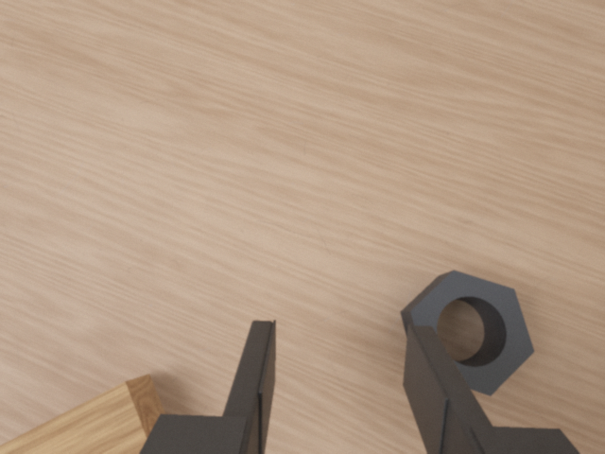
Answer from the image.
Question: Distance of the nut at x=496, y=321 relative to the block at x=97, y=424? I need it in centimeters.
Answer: I'd say 14.8 cm.

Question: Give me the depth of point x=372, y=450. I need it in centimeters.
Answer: Somewhere near 15.8 cm.

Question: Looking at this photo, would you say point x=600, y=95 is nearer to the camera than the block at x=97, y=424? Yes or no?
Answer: no

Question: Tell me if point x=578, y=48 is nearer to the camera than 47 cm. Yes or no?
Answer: yes

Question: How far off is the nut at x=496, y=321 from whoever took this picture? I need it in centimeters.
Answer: It's roughly 15.2 cm from the lens.

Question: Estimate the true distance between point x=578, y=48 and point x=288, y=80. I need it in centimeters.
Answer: Best guess: 13.5 cm.

